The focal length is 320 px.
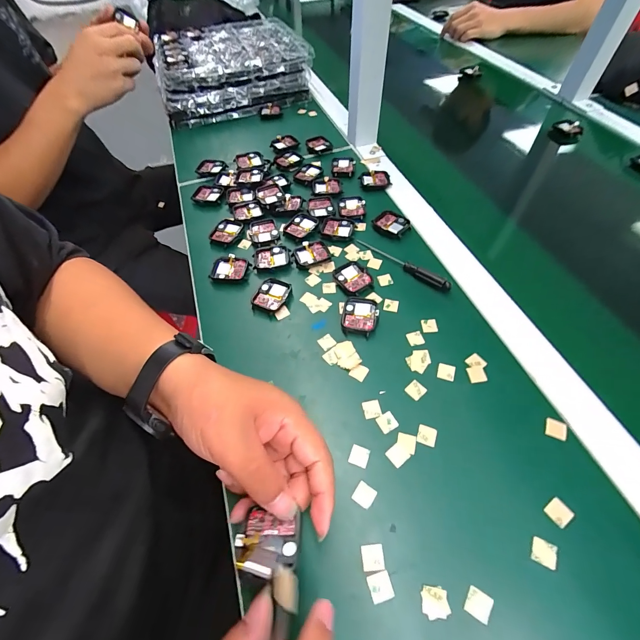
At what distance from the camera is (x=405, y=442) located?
283mm

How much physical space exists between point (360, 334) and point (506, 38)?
1038mm

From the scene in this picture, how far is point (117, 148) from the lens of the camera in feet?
2.643

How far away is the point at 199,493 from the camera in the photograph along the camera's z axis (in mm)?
432

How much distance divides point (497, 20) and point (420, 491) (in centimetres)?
109.0

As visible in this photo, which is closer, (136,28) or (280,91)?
(136,28)

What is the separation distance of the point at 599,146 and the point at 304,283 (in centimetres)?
67.9

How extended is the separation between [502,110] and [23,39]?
1420 mm

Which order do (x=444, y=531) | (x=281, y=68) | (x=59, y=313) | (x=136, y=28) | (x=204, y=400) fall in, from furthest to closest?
(x=281, y=68) → (x=136, y=28) → (x=59, y=313) → (x=444, y=531) → (x=204, y=400)

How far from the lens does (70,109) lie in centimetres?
49.5

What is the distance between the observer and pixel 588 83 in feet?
2.013

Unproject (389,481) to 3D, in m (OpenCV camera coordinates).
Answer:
(0.057, 0.133, 0.267)

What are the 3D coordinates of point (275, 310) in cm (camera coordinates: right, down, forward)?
(-5.0, -1.1, 36.5)

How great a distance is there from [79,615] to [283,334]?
0.256 metres

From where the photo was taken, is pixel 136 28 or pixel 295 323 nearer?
pixel 295 323

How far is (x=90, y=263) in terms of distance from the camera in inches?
13.08

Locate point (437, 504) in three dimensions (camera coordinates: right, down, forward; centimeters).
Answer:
(9.3, 14.6, 25.6)

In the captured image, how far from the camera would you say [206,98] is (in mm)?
619

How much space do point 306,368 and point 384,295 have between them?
0.418ft

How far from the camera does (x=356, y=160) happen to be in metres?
0.532

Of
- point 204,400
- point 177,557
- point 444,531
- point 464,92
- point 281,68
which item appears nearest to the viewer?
point 204,400

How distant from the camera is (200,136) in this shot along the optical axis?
625mm
